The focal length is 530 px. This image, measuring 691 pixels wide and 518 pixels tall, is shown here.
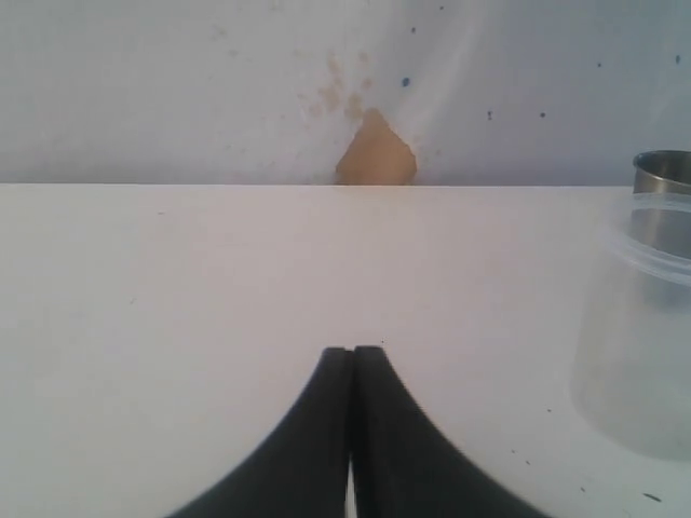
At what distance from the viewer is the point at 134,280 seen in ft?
1.626

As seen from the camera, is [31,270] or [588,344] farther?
[31,270]

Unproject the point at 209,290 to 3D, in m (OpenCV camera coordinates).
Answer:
(-0.120, 0.050, 0.480)

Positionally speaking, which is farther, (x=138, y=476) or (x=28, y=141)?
(x=28, y=141)

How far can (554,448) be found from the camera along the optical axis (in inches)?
13.11

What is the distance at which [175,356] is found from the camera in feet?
1.335

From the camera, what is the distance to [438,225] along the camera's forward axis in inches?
23.51

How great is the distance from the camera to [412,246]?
0.551 metres

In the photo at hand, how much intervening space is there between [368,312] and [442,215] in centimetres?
21.5

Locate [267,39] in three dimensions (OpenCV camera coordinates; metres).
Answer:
(-0.087, -0.223, 0.608)

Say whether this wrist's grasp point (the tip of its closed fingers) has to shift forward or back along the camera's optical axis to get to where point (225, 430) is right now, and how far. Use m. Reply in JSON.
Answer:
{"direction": "forward", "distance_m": 0.227}

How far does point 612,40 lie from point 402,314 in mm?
422

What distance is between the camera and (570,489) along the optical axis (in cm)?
31.0

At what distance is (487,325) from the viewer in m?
0.436

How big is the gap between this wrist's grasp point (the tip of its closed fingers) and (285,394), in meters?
0.265

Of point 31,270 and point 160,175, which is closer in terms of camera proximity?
point 31,270

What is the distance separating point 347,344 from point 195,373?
0.113 m

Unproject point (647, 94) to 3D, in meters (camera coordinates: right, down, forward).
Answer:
(0.370, -0.172, 0.655)

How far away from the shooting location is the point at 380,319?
1.446ft

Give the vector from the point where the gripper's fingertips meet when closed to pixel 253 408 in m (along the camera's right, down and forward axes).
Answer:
(-0.063, 0.086, 0.242)

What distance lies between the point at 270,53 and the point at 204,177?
7.70 inches

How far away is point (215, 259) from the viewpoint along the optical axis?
1.730 feet

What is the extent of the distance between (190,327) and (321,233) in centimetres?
18.9

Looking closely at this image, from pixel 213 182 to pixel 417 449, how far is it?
68.1 cm

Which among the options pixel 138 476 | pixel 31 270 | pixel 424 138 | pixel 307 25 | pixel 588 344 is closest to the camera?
pixel 138 476

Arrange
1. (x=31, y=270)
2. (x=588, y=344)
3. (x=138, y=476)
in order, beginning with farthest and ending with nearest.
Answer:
(x=31, y=270)
(x=588, y=344)
(x=138, y=476)

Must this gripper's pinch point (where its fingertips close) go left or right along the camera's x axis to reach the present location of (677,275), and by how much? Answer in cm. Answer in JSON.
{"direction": "right", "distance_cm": 17.8}
